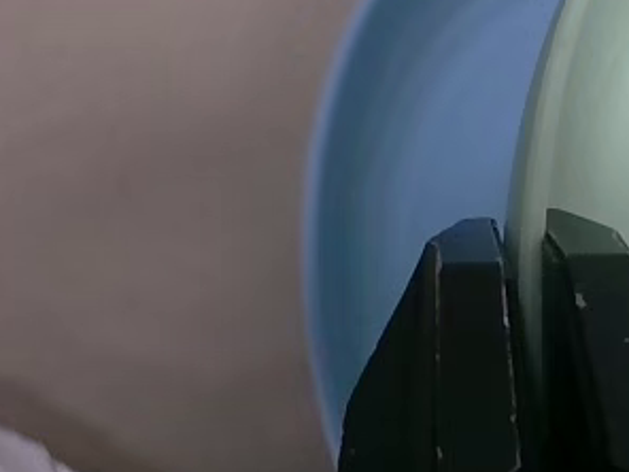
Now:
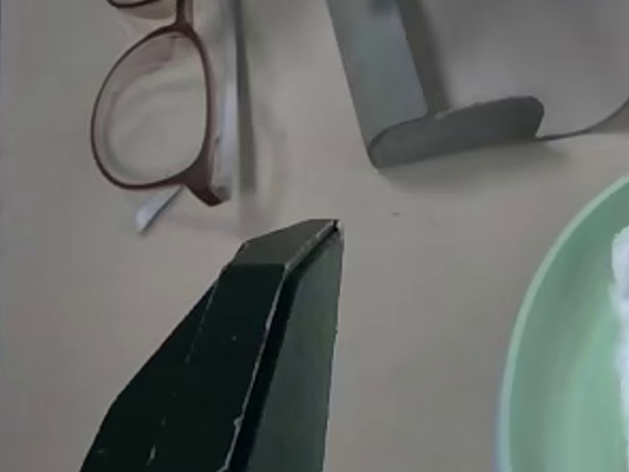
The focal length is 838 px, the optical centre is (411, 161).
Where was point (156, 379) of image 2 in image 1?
on the gripper
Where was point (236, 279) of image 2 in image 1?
on the gripper
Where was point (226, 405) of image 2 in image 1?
on the gripper
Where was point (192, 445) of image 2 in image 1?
on the gripper
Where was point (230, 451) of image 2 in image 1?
on the gripper
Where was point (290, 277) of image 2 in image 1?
on the gripper
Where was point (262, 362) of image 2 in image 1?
on the gripper
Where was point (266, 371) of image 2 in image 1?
on the gripper
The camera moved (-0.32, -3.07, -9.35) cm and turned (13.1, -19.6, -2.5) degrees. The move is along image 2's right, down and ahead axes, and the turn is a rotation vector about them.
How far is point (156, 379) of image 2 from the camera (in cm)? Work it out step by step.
Same point in image 1: it moves with the camera, so can't triangulate
Depth ≈ 6.2 cm
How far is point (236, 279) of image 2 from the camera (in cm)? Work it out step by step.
Same point in image 1: it moves with the camera, so can't triangulate
Depth ≈ 6.9 cm
